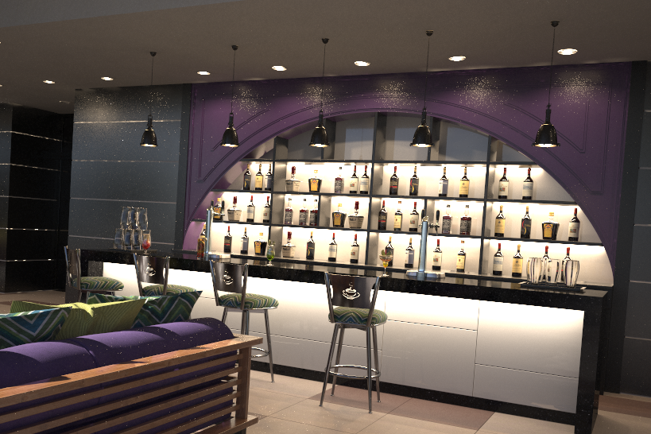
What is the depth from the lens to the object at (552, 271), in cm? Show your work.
Opposite edges: (551, 259), (551, 284)
Real span across the view ~ 18.3 cm
Span in pixels = 284 - 259 = 25 px
Focal length ~ 700 px
Distance = focal length * real span / span in pixels = 700 * 18.3 / 25 = 512.4 cm
